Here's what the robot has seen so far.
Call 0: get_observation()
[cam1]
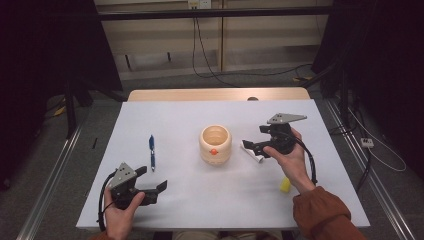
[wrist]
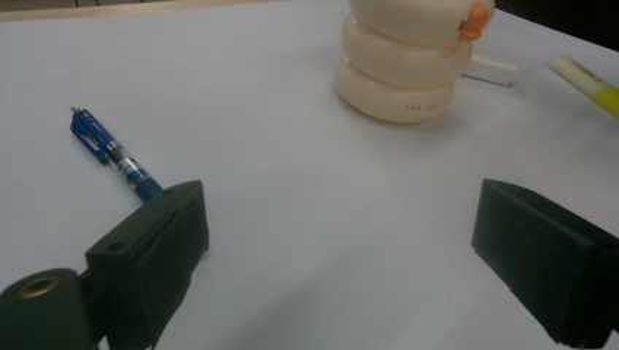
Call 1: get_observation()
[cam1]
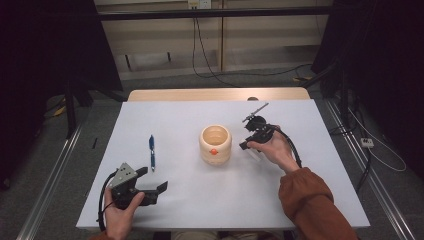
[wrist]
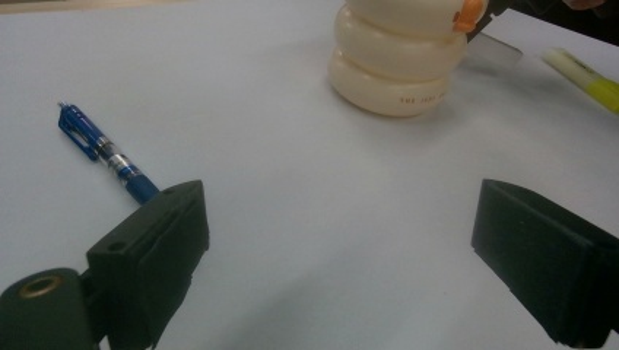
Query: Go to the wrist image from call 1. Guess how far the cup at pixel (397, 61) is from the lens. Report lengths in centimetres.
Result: 21.6 centimeters.
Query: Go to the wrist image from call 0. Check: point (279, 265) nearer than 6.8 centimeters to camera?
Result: No.
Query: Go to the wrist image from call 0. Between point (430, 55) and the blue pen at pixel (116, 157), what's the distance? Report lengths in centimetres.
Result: 21.0 centimeters.
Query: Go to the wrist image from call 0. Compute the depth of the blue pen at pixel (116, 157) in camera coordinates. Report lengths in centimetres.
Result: 18.6 centimeters.
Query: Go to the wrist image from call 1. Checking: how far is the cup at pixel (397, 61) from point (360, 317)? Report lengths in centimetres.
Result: 16.4 centimeters.
